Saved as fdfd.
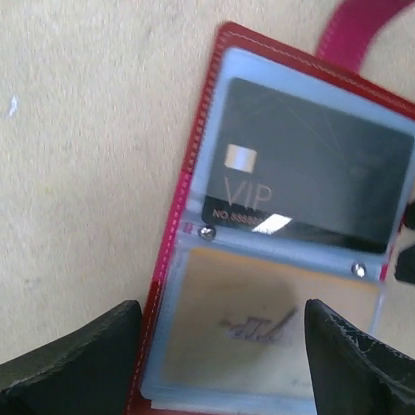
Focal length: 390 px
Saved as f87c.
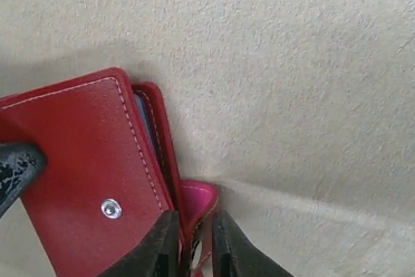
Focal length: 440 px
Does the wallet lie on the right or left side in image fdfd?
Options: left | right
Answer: right
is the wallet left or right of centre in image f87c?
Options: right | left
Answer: left
